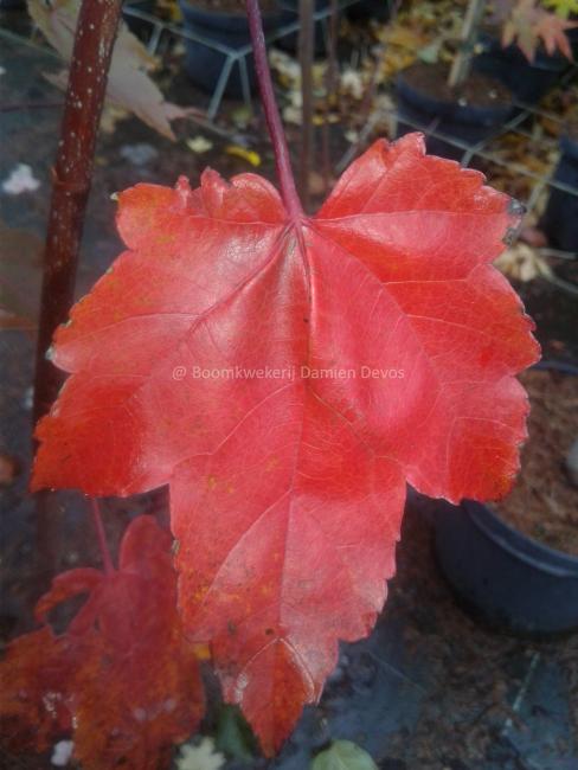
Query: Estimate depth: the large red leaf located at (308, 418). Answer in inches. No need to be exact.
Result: It's 9 inches away.
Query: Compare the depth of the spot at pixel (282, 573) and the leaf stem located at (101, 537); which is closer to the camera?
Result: The spot at pixel (282, 573) is closer.
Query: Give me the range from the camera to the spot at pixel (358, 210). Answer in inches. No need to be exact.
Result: That's 9 inches.
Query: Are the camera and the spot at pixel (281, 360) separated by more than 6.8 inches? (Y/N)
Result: Y
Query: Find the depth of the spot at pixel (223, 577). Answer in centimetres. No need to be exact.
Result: It's about 23 centimetres away.
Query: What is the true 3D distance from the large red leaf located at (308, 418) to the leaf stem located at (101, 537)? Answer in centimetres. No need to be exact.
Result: ~11 centimetres
